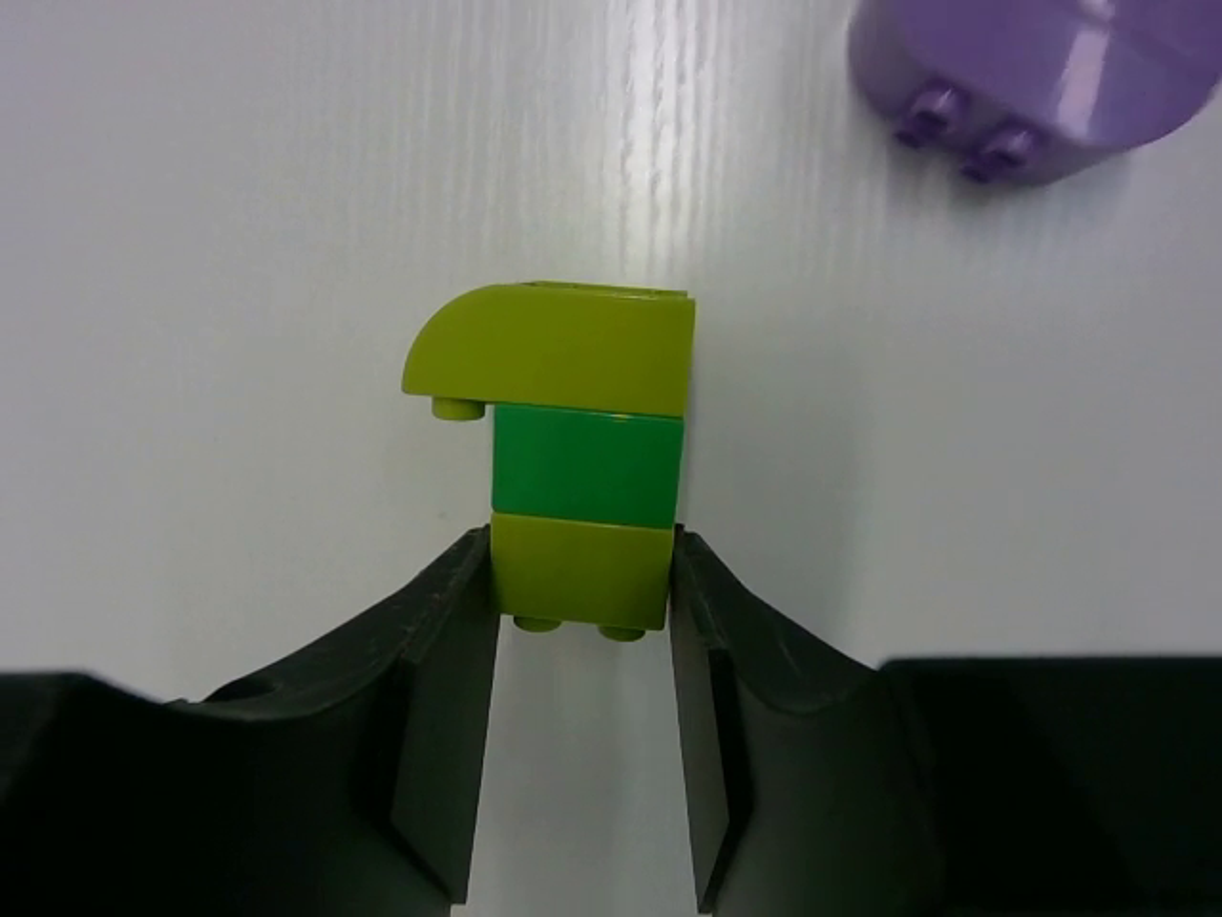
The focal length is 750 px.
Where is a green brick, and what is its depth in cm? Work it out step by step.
Position in the image: (587, 467)
Endpoints: (495, 458), (678, 474)
Size in the image = √((678 − 495)² + (474 − 458)²) = 184 px
Physical size ≈ 3.0 cm
Distance = focal length × physical size / size in the image = 750 × 3.0 / 184 = 12.2 cm
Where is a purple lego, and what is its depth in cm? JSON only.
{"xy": [1037, 90], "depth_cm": 13.2}
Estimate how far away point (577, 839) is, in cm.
19.8
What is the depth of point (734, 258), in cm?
17.0
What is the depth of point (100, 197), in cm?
18.2
